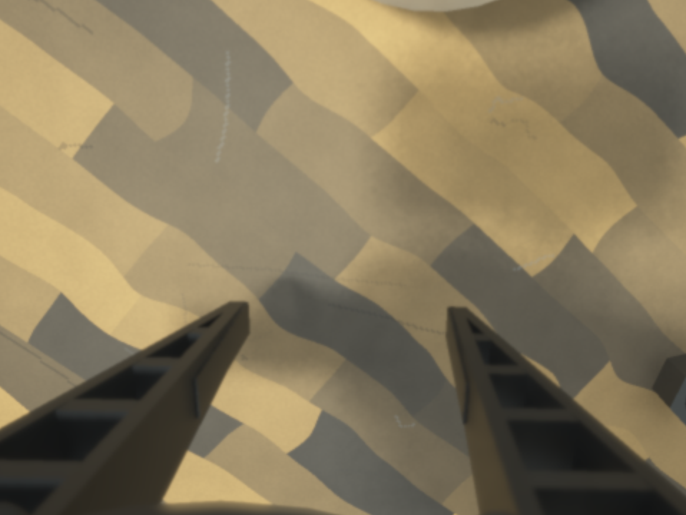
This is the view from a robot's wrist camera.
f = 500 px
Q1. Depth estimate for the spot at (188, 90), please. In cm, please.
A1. 12.8 centimeters.

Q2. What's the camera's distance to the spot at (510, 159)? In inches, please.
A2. Roughly 5.1 inches.

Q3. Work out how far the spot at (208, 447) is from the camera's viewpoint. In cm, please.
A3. 16.5 centimeters, roughly.

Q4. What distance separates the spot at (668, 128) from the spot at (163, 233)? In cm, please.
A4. Roughly 13.8 centimeters.

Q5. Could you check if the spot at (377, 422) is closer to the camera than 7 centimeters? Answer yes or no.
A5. no

